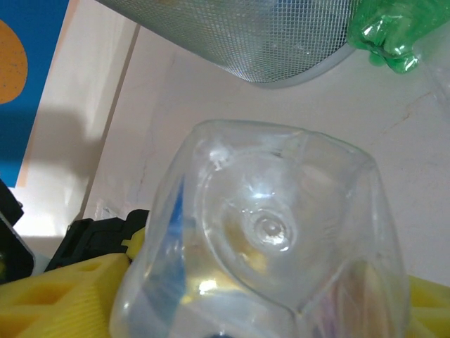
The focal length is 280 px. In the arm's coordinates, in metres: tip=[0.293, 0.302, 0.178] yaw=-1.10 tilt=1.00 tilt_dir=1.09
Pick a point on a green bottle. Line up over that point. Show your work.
Green bottle: pixel (387, 27)
Going straight down, the gripper lands at: (370, 259)
Offset right in the picture ≈ 0.046 m
Offset up in the picture ≈ 0.148 m
Picture right, in the arm's axes = (cos(yaw), sin(yaw)) = (cos(-1.10), sin(-1.10)) = (0.454, -0.891)
Picture up, in the arm's axes = (-sin(yaw), cos(yaw)) = (0.891, 0.454)
Move = offset right × picture right + offset up × picture up = 0.046 × (0.454, -0.891) + 0.148 × (0.891, 0.454) = (0.153, 0.026) m
New position = tip + move = (0.293, 0.302) + (0.153, 0.026) = (0.446, 0.328) m
Distance to move = √(0.153² + 0.026²) = 0.155 m
Lined up before moving (within 0.02 m)? 0.155 ≥ 0.02, so no
